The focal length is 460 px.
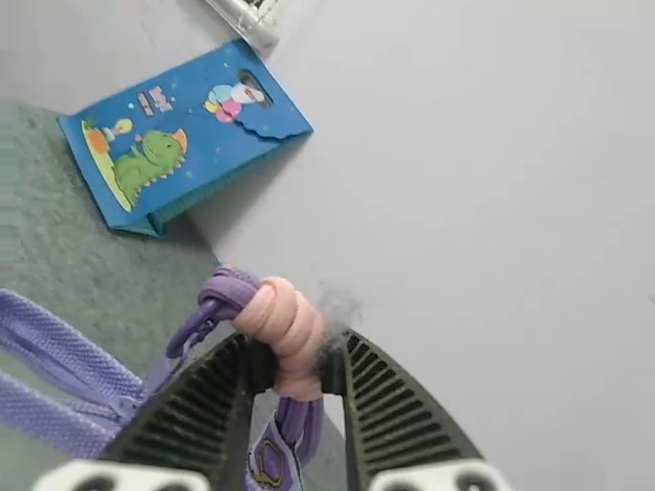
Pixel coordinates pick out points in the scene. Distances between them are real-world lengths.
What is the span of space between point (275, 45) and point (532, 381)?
0.515 metres

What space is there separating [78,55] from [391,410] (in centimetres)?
96.0

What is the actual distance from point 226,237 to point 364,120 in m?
0.250

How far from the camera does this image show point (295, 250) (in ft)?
1.929

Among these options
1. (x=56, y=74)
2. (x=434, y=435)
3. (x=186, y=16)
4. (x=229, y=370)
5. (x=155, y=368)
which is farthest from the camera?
(x=56, y=74)

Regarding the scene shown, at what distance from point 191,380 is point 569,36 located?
500 millimetres

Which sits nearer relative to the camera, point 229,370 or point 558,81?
point 229,370

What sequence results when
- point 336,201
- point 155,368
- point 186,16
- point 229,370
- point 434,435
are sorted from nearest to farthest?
1. point 434,435
2. point 229,370
3. point 155,368
4. point 336,201
5. point 186,16

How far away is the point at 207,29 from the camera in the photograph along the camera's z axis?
2.236 feet

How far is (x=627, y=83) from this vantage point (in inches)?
16.88

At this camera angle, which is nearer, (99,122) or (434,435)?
(434,435)

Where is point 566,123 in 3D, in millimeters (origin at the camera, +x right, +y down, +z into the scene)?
(222, -120, 451)

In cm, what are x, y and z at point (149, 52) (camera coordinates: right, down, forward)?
(-29.9, -30.8, 73.8)

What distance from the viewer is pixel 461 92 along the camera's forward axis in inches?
19.70

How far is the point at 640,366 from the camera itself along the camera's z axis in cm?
41.3

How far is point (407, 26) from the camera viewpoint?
1.754 feet

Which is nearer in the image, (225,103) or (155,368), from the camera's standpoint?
(155,368)

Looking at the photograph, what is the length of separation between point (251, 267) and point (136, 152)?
7.91 inches

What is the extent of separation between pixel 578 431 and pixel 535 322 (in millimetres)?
105

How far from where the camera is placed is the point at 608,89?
436 mm

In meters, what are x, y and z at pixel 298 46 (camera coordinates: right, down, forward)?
(-0.052, -0.261, 0.604)

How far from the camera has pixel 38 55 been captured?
90.1 centimetres

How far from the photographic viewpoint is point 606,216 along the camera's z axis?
16.96 inches
